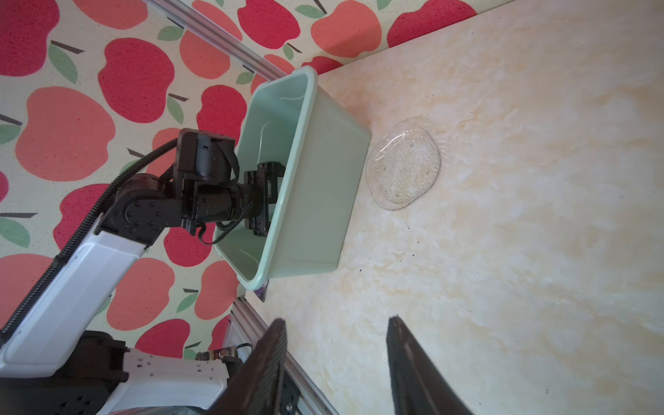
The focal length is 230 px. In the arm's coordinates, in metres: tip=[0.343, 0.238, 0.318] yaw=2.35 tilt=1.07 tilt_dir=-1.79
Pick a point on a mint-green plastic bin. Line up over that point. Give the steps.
Mint-green plastic bin: at (301, 130)
Spot straight below the gripper: (499, 302)
Gap right in the image ≈ -0.173 m
Gap up in the image ≈ 0.233 m
Image right, in the arm's axes = (cos(yaw), sin(yaw)) = (cos(2.35), sin(2.35)) = (-0.703, 0.711)
Image up, in the arm's axes = (-sin(yaw), cos(yaw)) = (-0.711, -0.703)
Move = gap right · image right + gap up · image up = -0.173 · (-0.703, 0.711) + 0.233 · (-0.711, -0.703) = (-0.044, -0.287) m
Target = tip + move = (0.343, 0.238) + (-0.044, -0.287) = (0.299, -0.049) m
Distance to move = √((-0.044)² + (-0.287)²) = 0.290 m
Lined up already (within 0.02 m)? 0.290 ≥ 0.02, so no
